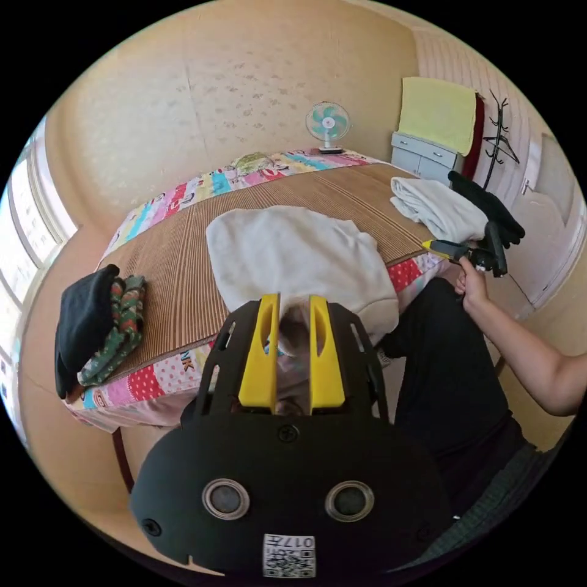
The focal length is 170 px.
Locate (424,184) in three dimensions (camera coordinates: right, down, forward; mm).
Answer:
(497, -449, 470)

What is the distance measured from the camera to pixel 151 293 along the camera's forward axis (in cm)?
41.8

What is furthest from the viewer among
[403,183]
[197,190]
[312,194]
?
[197,190]

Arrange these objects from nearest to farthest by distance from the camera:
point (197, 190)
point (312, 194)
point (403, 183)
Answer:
1. point (403, 183)
2. point (312, 194)
3. point (197, 190)

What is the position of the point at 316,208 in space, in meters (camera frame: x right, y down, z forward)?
(0.072, -0.334, 0.573)

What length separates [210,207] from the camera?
0.694 metres

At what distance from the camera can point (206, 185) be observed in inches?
37.46

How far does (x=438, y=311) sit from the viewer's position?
31.3 cm

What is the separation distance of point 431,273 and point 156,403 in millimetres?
793

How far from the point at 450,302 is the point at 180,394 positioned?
64.5 centimetres

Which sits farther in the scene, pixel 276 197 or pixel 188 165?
pixel 188 165

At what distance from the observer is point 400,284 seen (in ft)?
1.198

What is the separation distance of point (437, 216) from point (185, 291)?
777 mm

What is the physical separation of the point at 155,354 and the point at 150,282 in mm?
292

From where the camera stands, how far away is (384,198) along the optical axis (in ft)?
1.986

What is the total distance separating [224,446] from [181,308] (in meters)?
0.413

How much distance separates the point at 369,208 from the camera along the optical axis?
55.5 centimetres

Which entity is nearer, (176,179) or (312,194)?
(312,194)

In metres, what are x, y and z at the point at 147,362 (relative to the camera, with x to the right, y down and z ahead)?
(-0.338, 0.140, 0.287)

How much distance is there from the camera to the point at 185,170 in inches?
42.22

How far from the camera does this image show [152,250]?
0.564m

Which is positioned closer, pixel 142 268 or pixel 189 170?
pixel 142 268

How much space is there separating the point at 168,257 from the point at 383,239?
711mm
